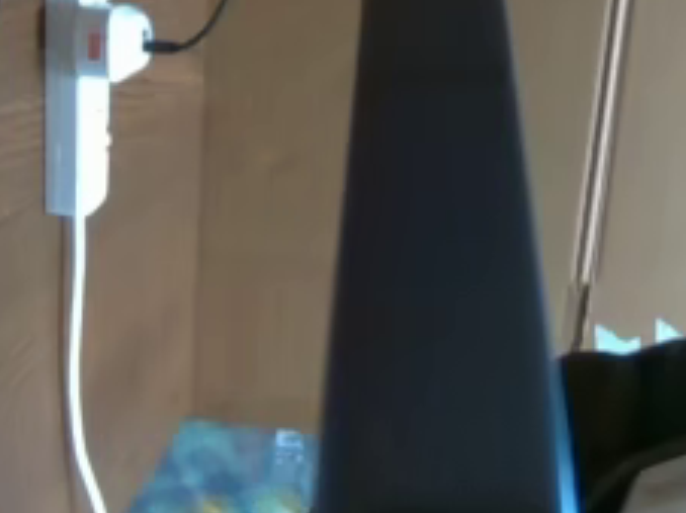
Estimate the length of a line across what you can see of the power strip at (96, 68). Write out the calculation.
Physical size ~ 6.2 cm
Edges: (47, 67), (141, 69)
Size in the image = sqrt((141 - 47)**2 + (69 - 67)**2) = 94 px
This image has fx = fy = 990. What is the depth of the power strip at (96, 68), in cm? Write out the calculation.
Distance from the camera = focal length * physical size / size in the image = 990 * 6.2 / 94 = 65.3 cm
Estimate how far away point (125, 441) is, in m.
0.928
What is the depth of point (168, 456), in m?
1.173
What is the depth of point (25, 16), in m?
0.631
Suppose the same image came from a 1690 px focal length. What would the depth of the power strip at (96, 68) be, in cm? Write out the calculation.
Distance from the camera = focal length * physical size / size in the image = 1690 * 6.2 / 94 = 111.5 cm
